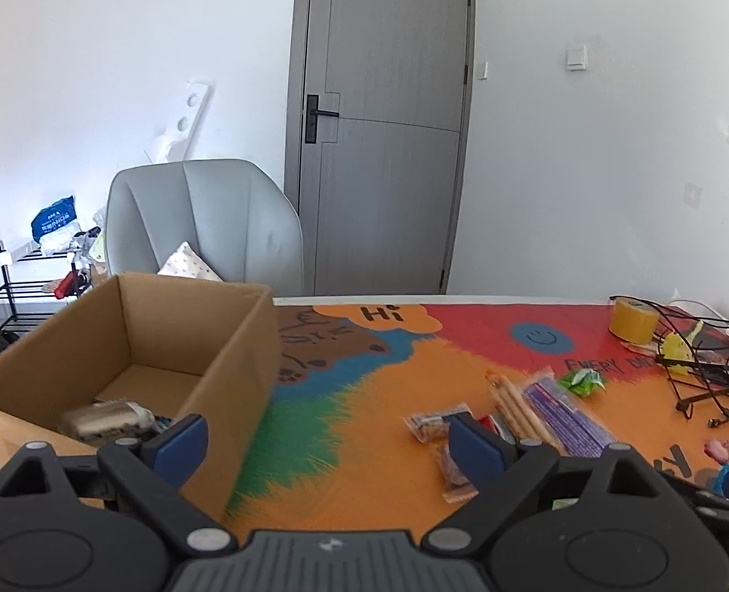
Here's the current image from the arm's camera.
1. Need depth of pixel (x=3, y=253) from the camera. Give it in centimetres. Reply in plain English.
The z-distance from the camera to pixel (x=3, y=253) is 135.7 cm.
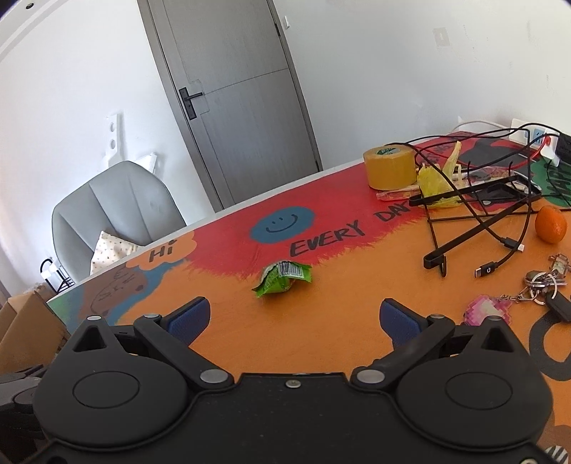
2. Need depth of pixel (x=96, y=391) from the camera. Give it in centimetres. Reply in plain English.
The z-distance from the camera to pixel (x=96, y=391) is 4.0 cm.
